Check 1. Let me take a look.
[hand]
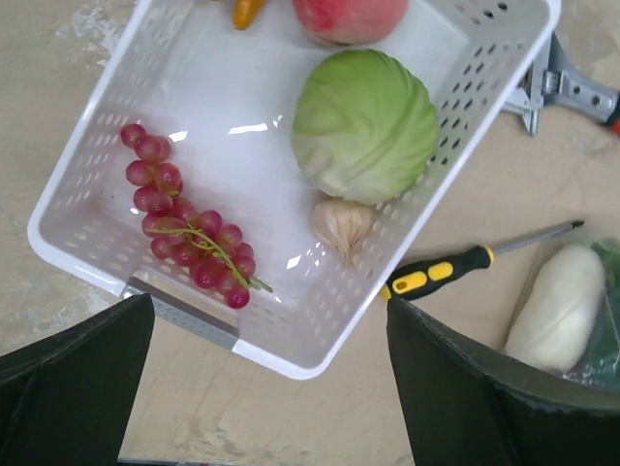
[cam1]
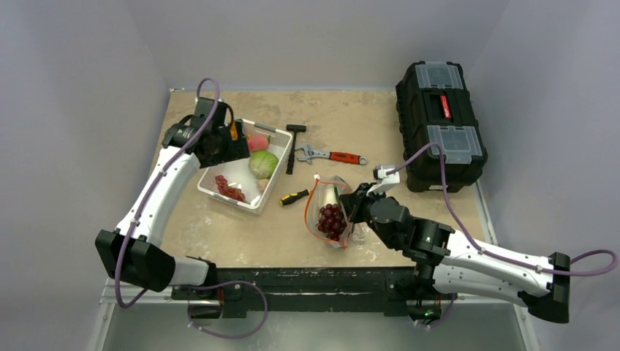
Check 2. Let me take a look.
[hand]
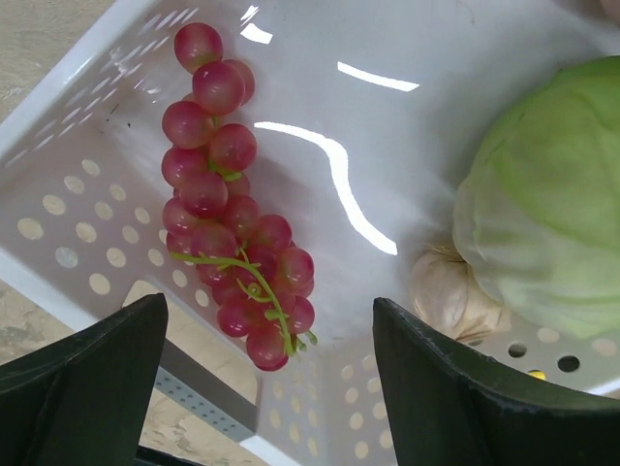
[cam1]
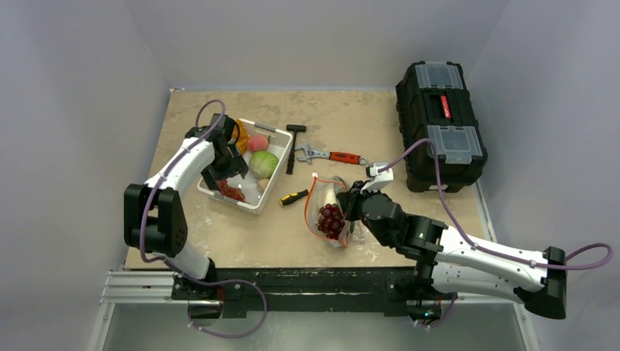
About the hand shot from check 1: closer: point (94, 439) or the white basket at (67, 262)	point (94, 439)
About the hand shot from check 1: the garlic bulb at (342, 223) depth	12 inches
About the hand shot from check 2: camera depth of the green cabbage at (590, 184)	5 inches
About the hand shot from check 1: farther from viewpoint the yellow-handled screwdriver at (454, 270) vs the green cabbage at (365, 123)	the yellow-handled screwdriver
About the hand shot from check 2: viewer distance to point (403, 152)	8 inches
